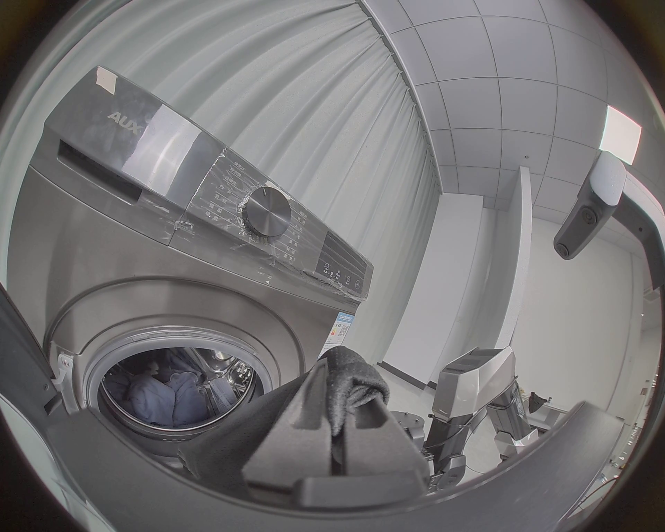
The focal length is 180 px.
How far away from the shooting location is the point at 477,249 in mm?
2231

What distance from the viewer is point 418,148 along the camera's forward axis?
1.707m

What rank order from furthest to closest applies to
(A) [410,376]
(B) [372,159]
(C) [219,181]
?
(A) [410,376]
(B) [372,159]
(C) [219,181]

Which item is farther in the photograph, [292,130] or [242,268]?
[292,130]

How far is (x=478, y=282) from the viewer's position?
2098mm

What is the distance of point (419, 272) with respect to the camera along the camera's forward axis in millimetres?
2452

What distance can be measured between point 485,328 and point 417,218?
1.767 metres

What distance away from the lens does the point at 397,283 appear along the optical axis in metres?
1.912

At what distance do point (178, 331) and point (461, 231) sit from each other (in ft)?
10.112

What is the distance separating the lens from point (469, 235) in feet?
7.368

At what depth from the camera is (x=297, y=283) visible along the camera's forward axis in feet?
0.870

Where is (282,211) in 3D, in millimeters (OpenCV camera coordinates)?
(-61, -66, 211)

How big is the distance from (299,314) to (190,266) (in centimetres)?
17.7

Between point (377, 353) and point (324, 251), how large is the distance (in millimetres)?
2143

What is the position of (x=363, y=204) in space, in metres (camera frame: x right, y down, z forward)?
(0.211, -0.405, 1.162)

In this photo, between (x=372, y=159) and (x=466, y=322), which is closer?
(x=372, y=159)

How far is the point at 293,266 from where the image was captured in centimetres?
24.6

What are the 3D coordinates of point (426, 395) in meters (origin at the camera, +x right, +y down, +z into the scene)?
(1.121, 1.567, 1.692)

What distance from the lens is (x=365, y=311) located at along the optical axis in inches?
59.66

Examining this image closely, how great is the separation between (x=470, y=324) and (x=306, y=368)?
2.582 m

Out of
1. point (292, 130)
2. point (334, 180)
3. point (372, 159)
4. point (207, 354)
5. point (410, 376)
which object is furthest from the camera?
point (410, 376)

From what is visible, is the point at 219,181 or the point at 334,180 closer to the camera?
the point at 219,181

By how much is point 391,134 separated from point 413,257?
4.660 feet
